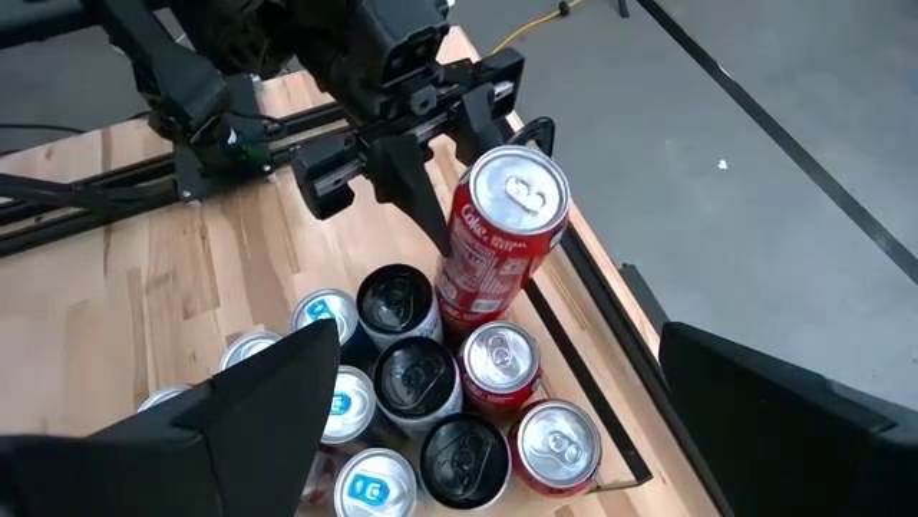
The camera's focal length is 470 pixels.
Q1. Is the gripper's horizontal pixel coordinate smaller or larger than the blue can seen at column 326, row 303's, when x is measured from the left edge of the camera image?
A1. Larger

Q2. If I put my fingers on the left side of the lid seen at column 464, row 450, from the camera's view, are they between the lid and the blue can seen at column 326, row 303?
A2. Yes

